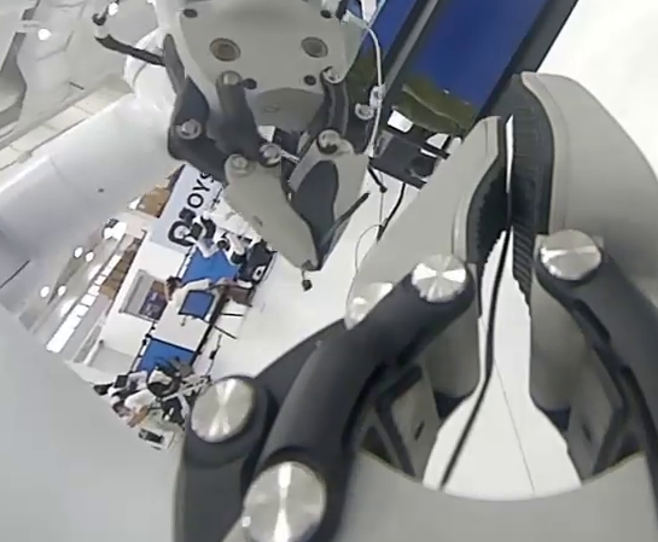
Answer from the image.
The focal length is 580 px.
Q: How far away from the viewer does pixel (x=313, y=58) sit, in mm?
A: 251 mm
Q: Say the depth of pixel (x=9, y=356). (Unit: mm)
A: 470 mm
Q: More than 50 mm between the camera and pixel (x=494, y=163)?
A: Yes
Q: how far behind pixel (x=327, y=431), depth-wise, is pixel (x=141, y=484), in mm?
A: 415 mm
